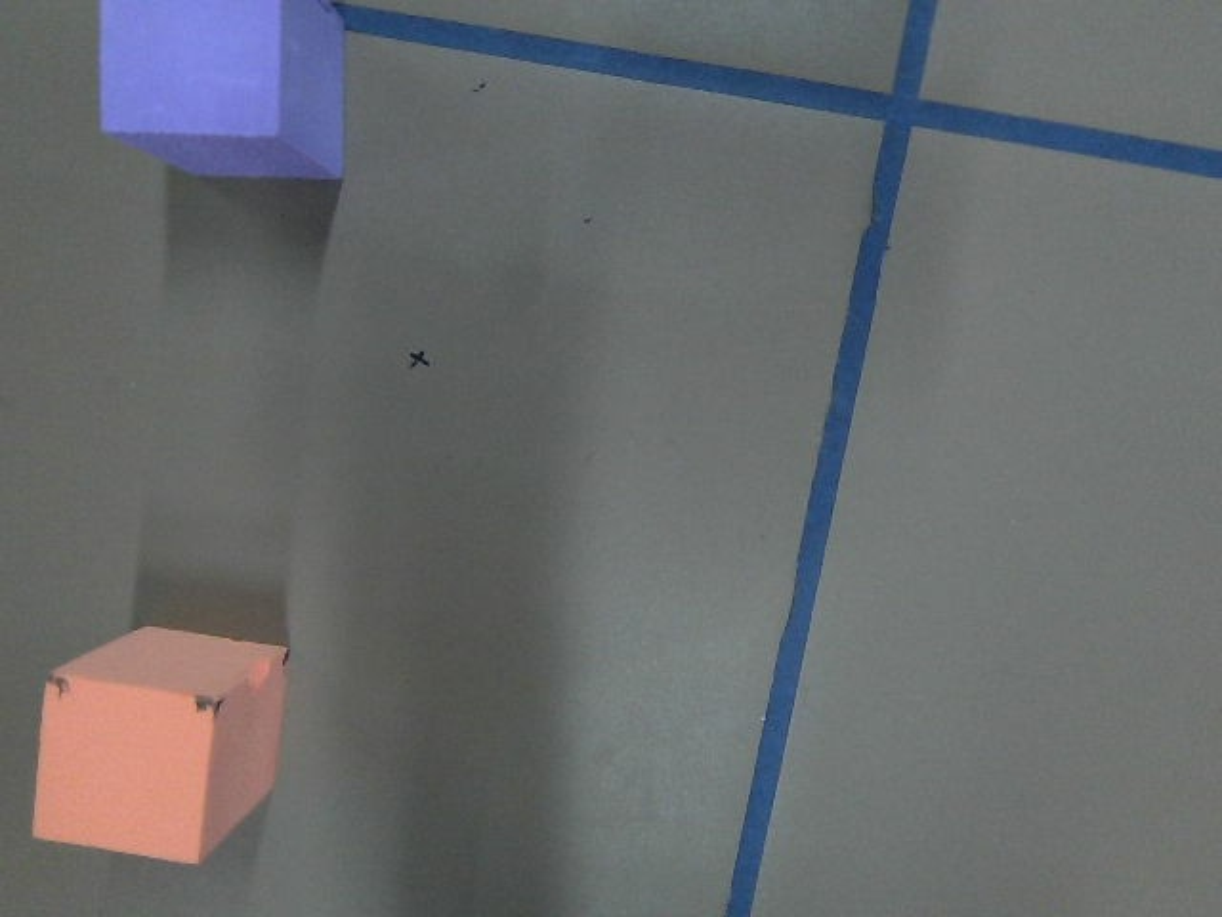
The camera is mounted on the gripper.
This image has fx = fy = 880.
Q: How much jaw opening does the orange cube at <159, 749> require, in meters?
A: 0.086
